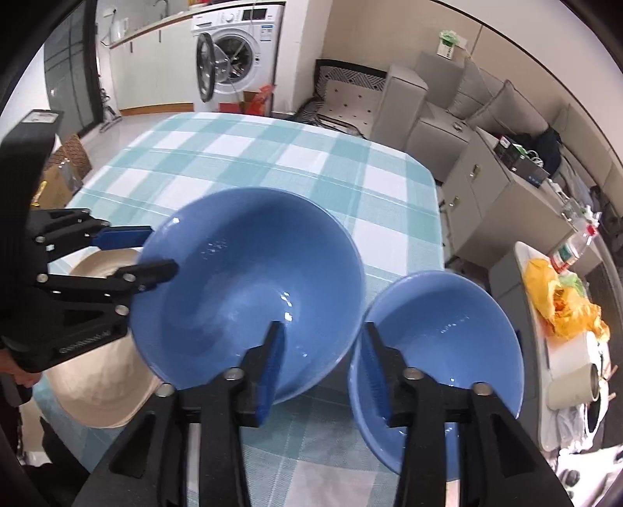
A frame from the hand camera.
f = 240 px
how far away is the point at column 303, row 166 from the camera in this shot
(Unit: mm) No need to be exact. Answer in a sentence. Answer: The distance from the camera to the point at column 303, row 166 comes out to 373 mm.
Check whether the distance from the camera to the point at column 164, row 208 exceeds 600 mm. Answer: nope
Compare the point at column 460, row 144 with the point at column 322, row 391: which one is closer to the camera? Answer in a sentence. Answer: In the comparison between the point at column 460, row 144 and the point at column 322, row 391, the closer to the camera is the point at column 322, row 391.
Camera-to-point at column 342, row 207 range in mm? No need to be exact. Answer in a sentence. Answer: The distance from the camera to the point at column 342, row 207 comes out to 332 mm.
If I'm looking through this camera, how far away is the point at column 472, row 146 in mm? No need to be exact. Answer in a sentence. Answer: The point at column 472, row 146 lies at roughly 740 mm from the camera.
